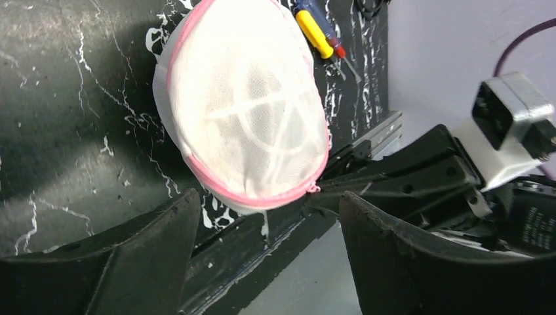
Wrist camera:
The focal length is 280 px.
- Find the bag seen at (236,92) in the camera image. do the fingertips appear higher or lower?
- In the camera image, the fingertips appear lower than the bag seen at (236,92).
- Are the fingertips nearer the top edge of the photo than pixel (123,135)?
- No.
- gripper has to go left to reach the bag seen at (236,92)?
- yes
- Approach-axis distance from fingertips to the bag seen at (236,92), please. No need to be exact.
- Estimated 6 cm.
